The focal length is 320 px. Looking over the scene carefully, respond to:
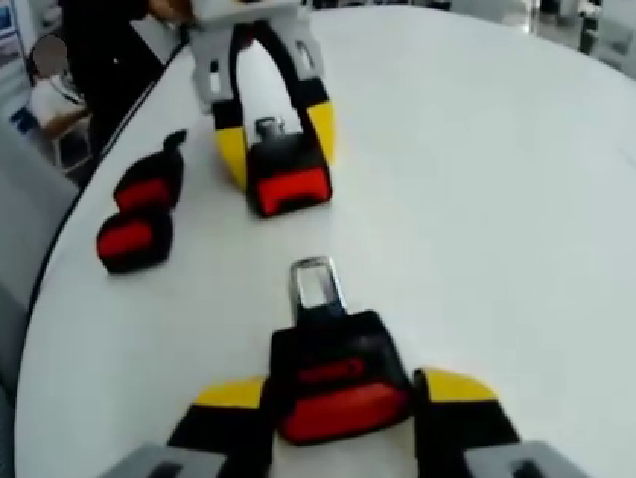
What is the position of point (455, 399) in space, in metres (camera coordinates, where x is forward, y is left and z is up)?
(0.079, -0.040, -0.047)

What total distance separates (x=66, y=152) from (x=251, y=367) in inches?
75.21

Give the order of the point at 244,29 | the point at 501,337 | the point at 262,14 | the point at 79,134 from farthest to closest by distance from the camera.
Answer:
the point at 79,134 > the point at 244,29 > the point at 262,14 > the point at 501,337

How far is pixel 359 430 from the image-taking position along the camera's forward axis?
0.098 meters

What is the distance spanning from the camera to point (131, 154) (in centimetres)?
32.6

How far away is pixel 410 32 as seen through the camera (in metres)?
0.660

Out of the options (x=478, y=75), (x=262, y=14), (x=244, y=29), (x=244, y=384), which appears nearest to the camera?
(x=244, y=384)

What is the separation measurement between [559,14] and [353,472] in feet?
20.153

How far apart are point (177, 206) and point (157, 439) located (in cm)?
17.2

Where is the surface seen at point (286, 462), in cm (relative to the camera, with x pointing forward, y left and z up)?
(10.4, 1.3, -8.8)

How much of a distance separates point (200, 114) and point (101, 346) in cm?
31.5

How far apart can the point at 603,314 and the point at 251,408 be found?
0.179 meters

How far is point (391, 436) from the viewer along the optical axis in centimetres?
10.7

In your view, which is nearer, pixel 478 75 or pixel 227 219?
pixel 227 219

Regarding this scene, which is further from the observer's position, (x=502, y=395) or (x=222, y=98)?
(x=222, y=98)

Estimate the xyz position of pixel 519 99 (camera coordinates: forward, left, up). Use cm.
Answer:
(31.9, -25.3, 17.6)

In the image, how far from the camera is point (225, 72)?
7.93 inches

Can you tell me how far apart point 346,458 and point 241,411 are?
53 mm

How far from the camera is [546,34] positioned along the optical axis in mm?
3325

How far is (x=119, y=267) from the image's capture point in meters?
0.179

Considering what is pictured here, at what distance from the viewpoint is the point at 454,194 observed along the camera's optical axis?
0.667 feet

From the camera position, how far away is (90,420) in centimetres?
11.6

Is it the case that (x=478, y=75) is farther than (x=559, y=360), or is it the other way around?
(x=478, y=75)
